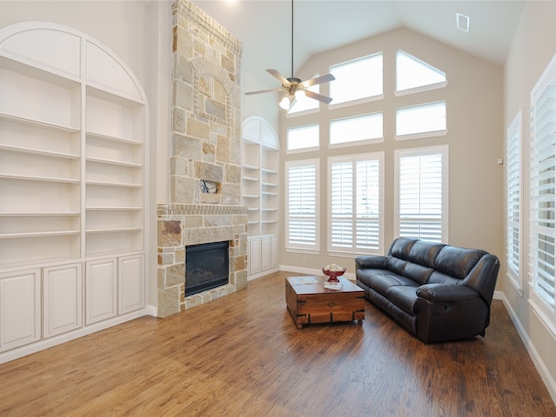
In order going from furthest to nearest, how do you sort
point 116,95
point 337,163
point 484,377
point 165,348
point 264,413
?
point 337,163
point 116,95
point 165,348
point 484,377
point 264,413

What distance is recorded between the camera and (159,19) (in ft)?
13.2

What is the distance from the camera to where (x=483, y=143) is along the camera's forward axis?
4.76m

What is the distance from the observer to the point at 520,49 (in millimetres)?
3410

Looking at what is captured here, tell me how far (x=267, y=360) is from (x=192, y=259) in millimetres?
2195

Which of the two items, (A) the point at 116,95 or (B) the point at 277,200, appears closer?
(A) the point at 116,95

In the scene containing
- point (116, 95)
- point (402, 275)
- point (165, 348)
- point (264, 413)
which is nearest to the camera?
point (264, 413)

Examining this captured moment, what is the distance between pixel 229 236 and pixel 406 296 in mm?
2932

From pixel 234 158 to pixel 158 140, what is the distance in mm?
1395

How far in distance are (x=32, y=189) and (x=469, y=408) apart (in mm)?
4431

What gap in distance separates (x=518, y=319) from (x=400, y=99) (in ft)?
13.0

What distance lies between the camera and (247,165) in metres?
6.06

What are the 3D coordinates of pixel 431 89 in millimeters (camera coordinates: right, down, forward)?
(2709, -2104, 5188)

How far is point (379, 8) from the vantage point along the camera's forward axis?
198 inches

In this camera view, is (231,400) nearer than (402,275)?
Yes

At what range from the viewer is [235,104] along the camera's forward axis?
5217mm

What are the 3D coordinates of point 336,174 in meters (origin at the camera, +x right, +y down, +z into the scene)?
(1.22, -0.71, 6.14)

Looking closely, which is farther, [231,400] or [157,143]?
[157,143]

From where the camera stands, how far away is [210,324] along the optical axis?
12.3 feet

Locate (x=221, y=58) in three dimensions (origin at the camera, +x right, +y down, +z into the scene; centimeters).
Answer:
(-93, -247, 489)

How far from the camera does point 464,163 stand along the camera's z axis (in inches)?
193

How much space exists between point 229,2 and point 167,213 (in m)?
3.43

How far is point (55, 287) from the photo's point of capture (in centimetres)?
318
